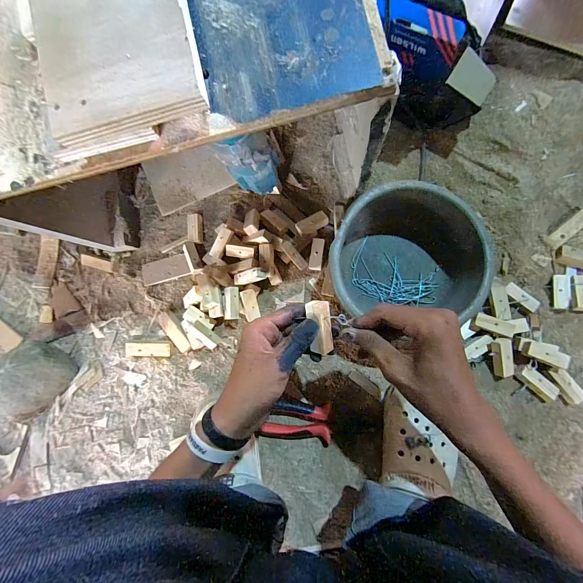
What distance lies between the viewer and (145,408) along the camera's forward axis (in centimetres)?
52.2

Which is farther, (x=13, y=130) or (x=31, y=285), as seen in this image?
(x=31, y=285)

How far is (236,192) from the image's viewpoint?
1.744 feet

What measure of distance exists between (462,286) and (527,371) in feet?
0.486

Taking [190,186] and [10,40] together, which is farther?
[190,186]

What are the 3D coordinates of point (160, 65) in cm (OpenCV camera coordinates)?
(-10.6, -18.4, 23.7)

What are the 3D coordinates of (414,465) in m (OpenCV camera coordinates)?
(0.156, 0.218, 0.376)

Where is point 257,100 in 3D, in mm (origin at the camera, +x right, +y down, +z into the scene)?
(-30, -170, 257)

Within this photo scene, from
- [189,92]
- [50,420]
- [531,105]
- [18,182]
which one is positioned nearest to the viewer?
[189,92]

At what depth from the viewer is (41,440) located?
0.545 metres

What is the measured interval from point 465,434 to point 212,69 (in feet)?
1.262

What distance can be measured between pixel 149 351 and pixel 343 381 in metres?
0.327

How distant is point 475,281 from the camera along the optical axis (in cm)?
39.7

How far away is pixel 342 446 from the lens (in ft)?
1.511

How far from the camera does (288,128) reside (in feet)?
1.742

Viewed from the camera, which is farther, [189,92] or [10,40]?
[10,40]

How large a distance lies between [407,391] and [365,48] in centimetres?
29.9

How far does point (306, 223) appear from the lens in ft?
1.568

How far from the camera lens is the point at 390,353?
0.272m

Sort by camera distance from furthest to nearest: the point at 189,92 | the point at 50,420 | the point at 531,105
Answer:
the point at 50,420 → the point at 531,105 → the point at 189,92

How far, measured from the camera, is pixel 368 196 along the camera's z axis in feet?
1.290

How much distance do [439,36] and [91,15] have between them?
1.217ft

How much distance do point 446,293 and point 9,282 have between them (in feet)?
2.525
